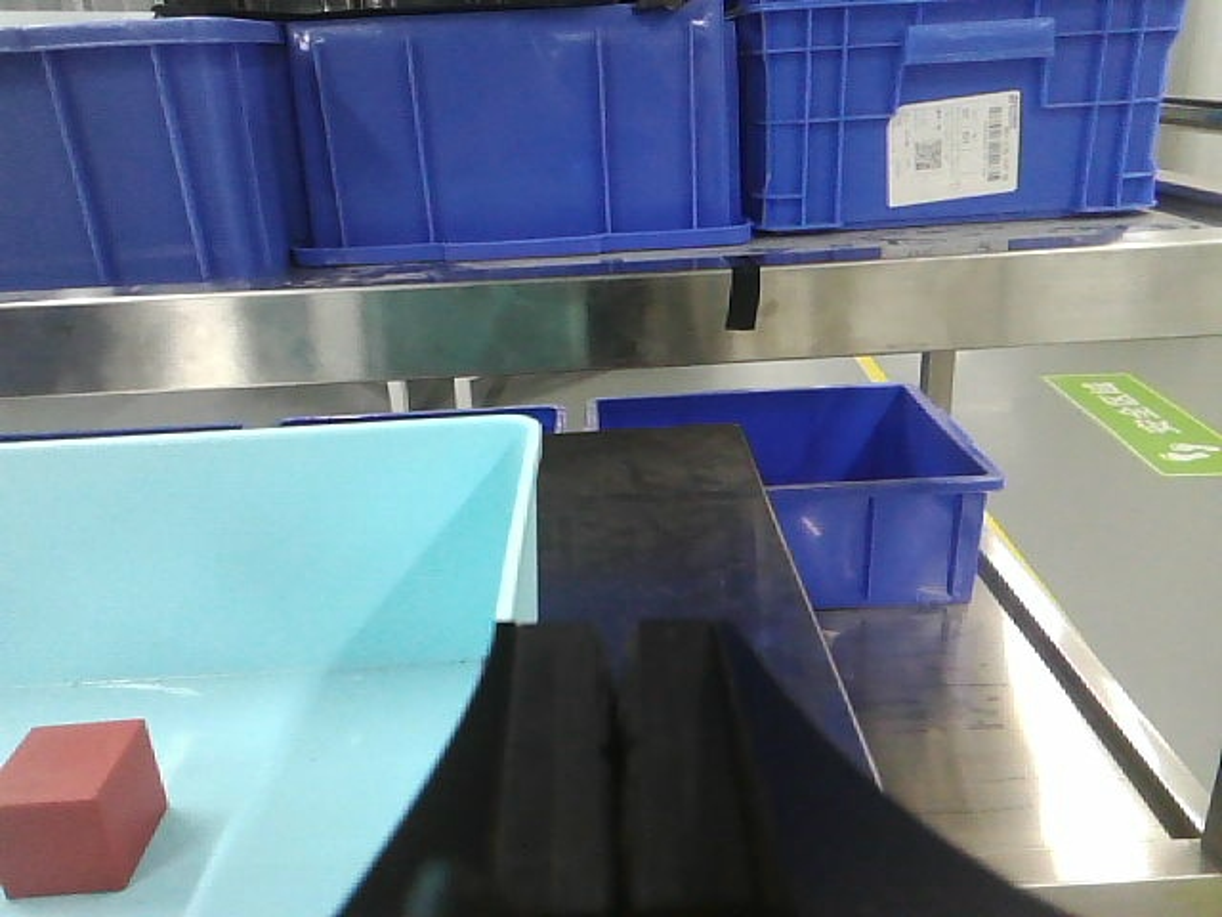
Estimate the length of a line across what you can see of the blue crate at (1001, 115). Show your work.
Real size ≈ 31.2 cm
Opposite edges: (743, 115), (1158, 115)
Apparent size = 1158 − 743 = 415 px
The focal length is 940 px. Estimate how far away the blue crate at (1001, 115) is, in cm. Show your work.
Distance = focal length × real size / apparent size = 940 × 31.2 / 415 = 70.7 cm
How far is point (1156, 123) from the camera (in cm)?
72.6
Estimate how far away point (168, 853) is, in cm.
29.2
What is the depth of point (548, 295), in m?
0.57
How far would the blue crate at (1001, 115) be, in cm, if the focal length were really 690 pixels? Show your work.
Distance = focal length × real size / apparent size = 690 × 31.2 / 415 = 51.9 cm
